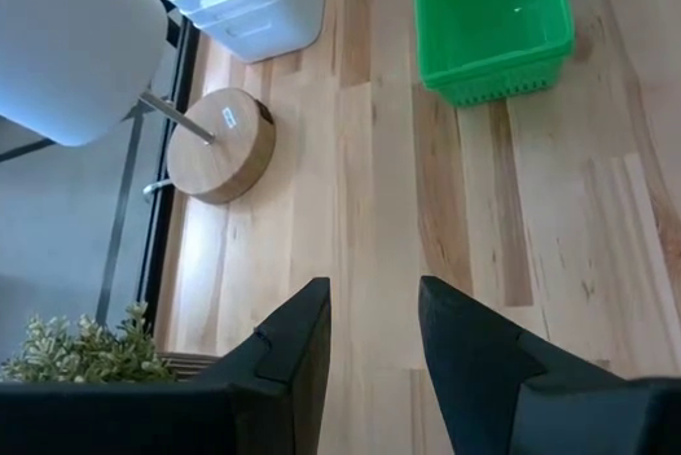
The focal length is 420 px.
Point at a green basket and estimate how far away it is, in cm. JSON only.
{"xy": [495, 31], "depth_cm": 40.7}
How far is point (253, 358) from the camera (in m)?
0.064
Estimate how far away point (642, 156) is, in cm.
32.1
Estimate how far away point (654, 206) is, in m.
0.308
